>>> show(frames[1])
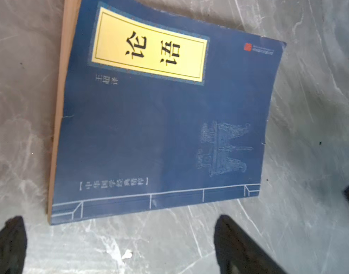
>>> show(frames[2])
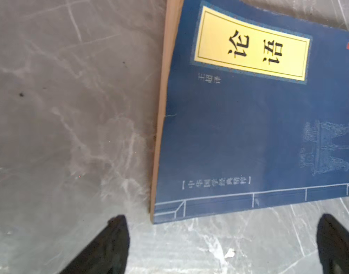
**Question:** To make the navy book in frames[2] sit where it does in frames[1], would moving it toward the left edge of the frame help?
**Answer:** yes

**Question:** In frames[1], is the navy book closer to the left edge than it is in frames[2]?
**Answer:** yes

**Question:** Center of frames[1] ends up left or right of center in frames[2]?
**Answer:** right

